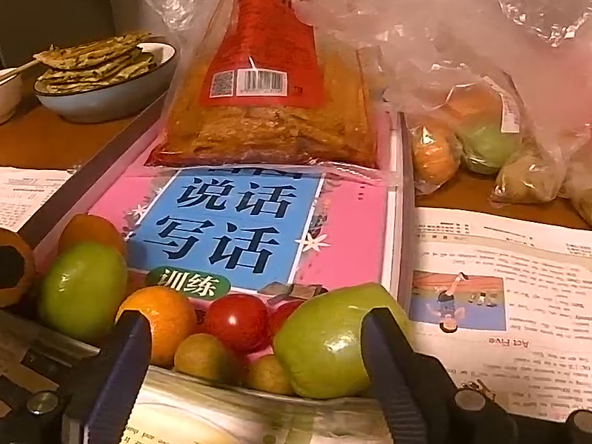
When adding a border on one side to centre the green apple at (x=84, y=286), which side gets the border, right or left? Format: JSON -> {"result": "left"}
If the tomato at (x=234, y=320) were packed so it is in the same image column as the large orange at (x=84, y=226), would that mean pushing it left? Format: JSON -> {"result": "yes"}
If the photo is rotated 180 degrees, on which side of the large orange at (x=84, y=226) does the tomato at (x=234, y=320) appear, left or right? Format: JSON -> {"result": "left"}
